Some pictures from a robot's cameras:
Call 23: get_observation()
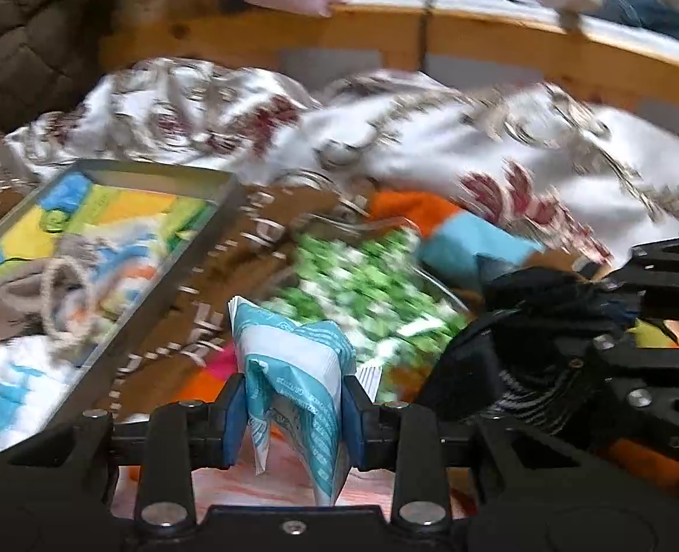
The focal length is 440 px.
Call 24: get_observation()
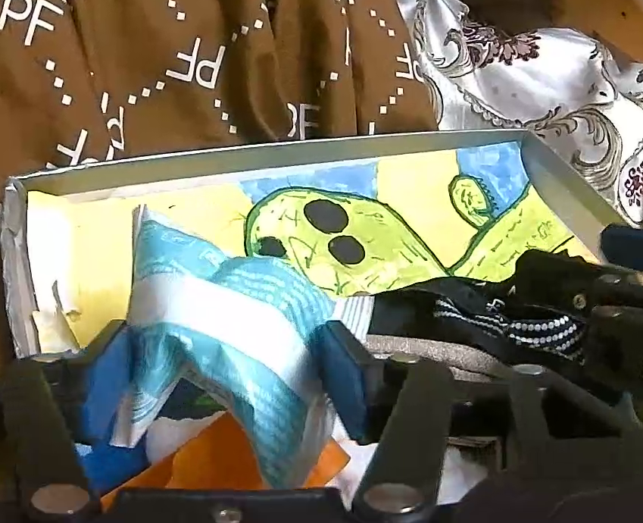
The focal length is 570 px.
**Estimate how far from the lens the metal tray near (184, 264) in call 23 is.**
Depth: 321 millimetres.

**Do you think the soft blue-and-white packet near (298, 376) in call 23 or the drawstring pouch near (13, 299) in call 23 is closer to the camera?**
It looks like the soft blue-and-white packet is nearer.

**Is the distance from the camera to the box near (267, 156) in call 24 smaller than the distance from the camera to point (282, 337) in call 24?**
no

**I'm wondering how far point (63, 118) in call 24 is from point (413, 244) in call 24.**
approx 202 millimetres

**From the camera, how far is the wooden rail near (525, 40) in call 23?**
Approximately 408 millimetres.

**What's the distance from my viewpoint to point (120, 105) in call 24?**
Somewhere near 283 millimetres.

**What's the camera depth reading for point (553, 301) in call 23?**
It's roughly 155 millimetres from the lens.

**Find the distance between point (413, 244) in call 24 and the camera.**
Estimated at 325 millimetres.

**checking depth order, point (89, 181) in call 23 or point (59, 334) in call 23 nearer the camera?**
I'd say point (59, 334) in call 23.

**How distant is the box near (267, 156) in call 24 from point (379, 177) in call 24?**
That's roughly 75 millimetres.

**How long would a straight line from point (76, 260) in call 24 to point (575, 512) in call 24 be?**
Estimated: 226 millimetres.

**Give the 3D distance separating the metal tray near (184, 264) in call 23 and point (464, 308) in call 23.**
Roughly 206 millimetres in a straight line.

